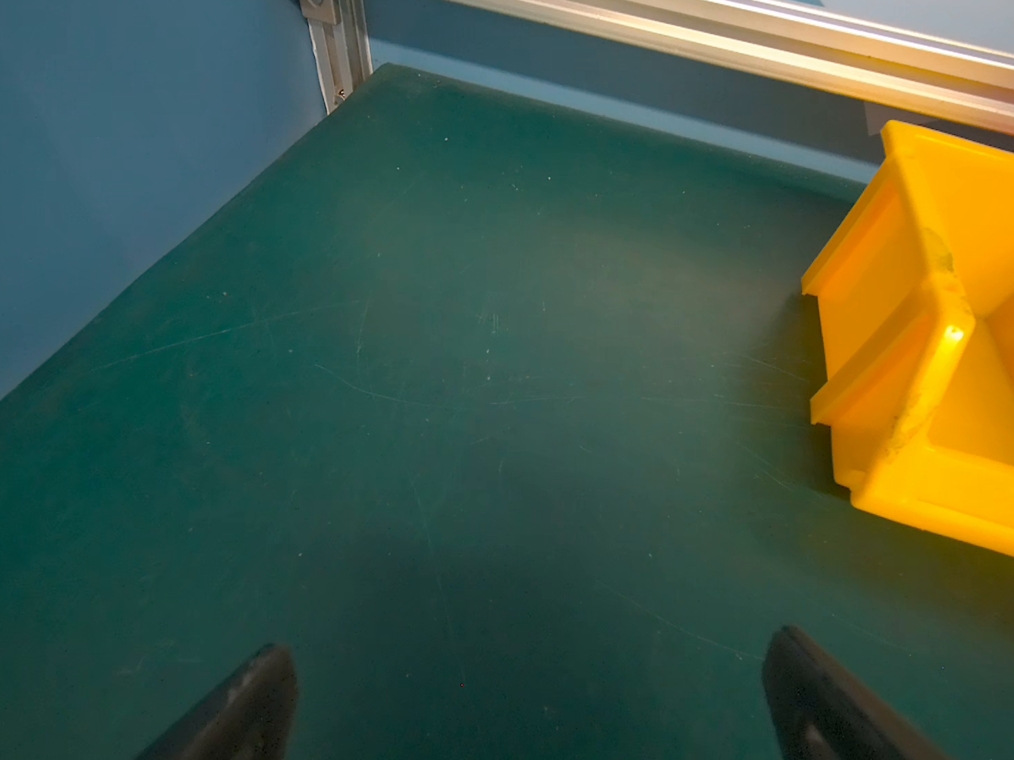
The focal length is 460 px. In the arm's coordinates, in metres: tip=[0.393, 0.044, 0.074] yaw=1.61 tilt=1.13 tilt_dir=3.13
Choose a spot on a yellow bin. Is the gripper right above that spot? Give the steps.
Yellow bin: at (1001, 275)
Where the gripper would land: (495, 696)
Offset right in the picture: about 0.268 m
Offset up in the picture: about 0.179 m
Picture right, in the arm's axes = (cos(yaw), sin(yaw)) = (cos(1.61), sin(1.61)) = (-0.039, 0.999)
Picture up, in the arm's axes = (-sin(yaw), cos(yaw)) = (-0.999, -0.039)
Move = offset right * picture right + offset up * picture up = 0.268 * (-0.039, 0.999) + 0.179 * (-0.999, -0.039) = (-0.189, 0.261) m
New position = tip + move = (0.393, 0.044) + (-0.189, 0.261) = (0.204, 0.305) m
Length of the move = sqrt((-0.189)^2 + 0.261^2) = 0.322 m
Lined up (within 0.02 m)? 0.322 >= 0.02, so no
